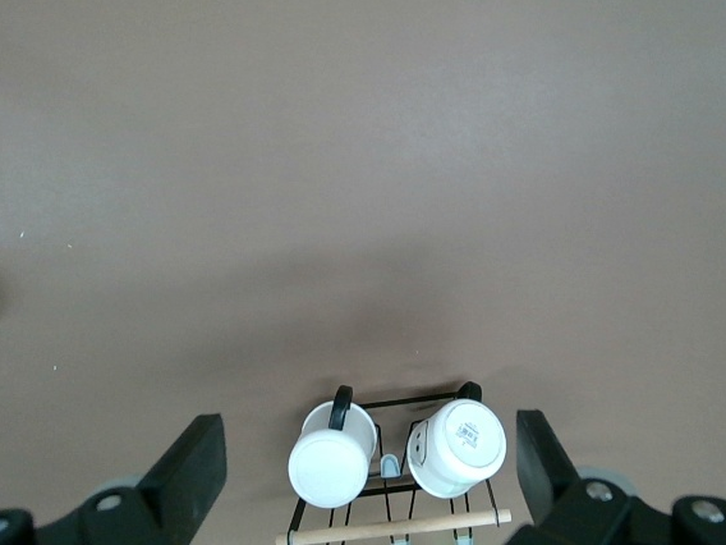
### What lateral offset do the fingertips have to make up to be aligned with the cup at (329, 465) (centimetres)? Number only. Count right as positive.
-6.6

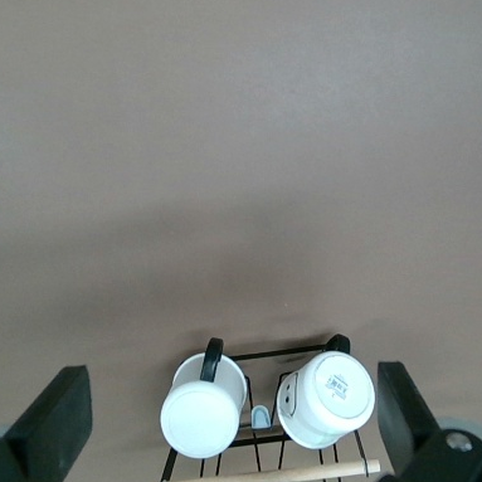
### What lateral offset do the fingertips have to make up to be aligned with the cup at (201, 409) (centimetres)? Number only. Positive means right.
-5.7

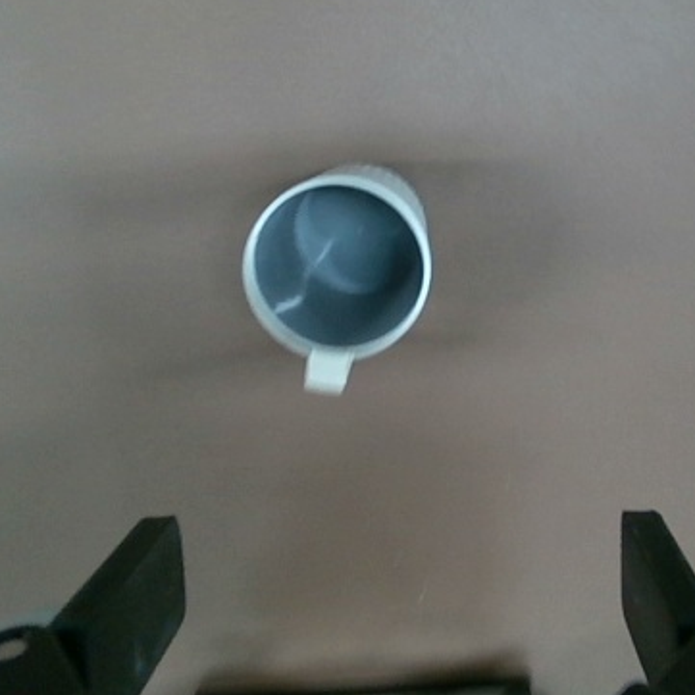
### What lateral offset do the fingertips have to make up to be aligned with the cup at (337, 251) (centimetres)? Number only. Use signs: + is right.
-5.1

